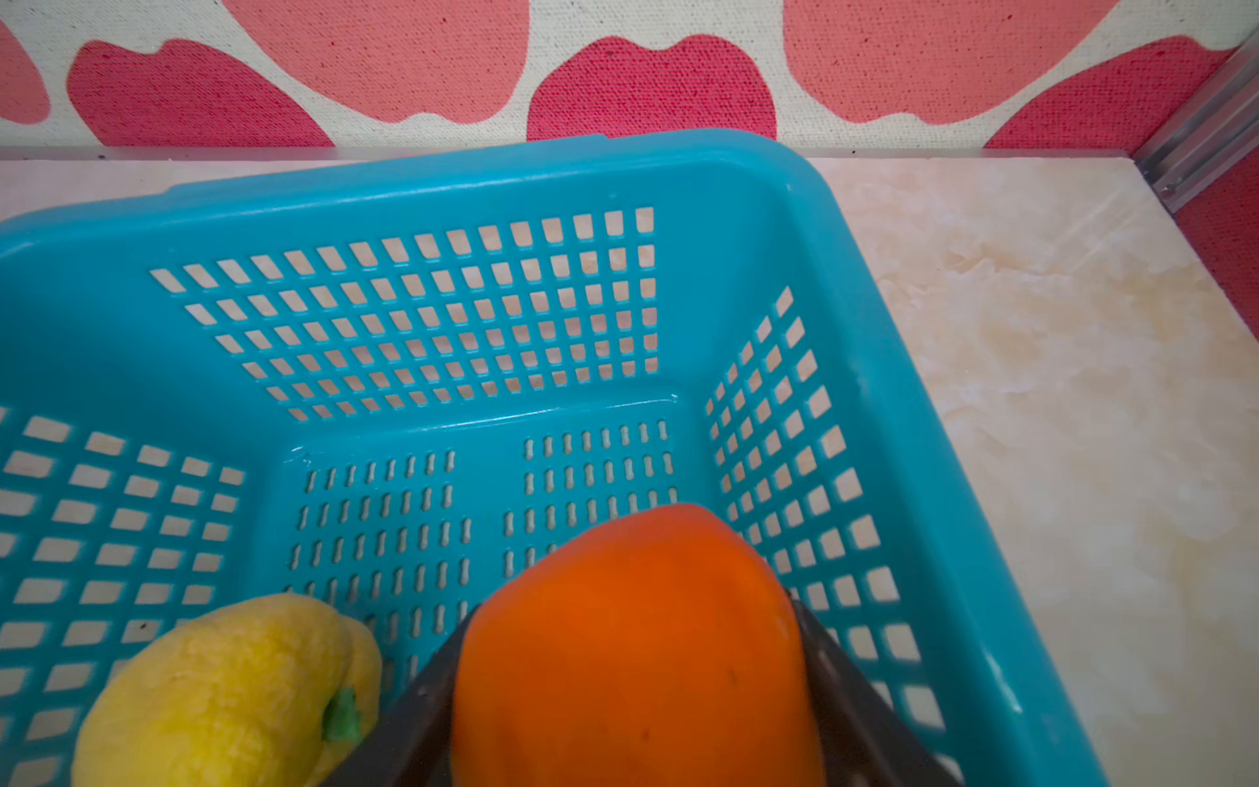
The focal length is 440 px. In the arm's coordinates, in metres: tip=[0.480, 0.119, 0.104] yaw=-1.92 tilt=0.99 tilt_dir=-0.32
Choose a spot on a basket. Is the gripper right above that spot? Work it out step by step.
Basket: at (343, 381)
Where the gripper would land: (637, 635)
Error right in the picture ≈ -0.122 m
Error up in the picture ≈ 0.086 m
Picture right, in the arm's axes = (cos(yaw), sin(yaw)) = (cos(-1.92), sin(-1.92)) = (-0.342, -0.940)
Picture up, in the arm's axes = (-sin(yaw), cos(yaw)) = (0.940, -0.342)
Move = error right * picture right + error up * picture up = -0.122 * (-0.342, -0.940) + 0.086 * (0.940, -0.342) = (0.123, 0.085) m
New position = tip + move = (0.480, 0.119) + (0.123, 0.085) = (0.603, 0.204) m
Length of the move = sqrt(0.123^2 + 0.085^2) = 0.150 m
Lined up (within 0.02 m)? 0.150 >= 0.02, so no
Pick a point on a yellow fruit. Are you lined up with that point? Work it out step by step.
Yellow fruit: at (207, 714)
Where the gripper would land: (637, 635)
Error right in the picture ≈ -0.105 m
Error up in the picture ≈ -0.017 m
Picture right, in the arm's axes = (cos(yaw), sin(yaw)) = (cos(-1.92), sin(-1.92)) = (-0.342, -0.940)
Picture up, in the arm's axes = (-sin(yaw), cos(yaw)) = (0.940, -0.342)
Move = error right * picture right + error up * picture up = -0.105 * (-0.342, -0.940) + (-0.017) * (0.940, -0.342) = (0.020, 0.105) m
New position = tip + move = (0.480, 0.119) + (0.020, 0.105) = (0.500, 0.224) m
Length of the move = sqrt(0.020^2 + 0.105^2) = 0.107 m
Lined up (within 0.02 m)? 0.107 >= 0.02, so no
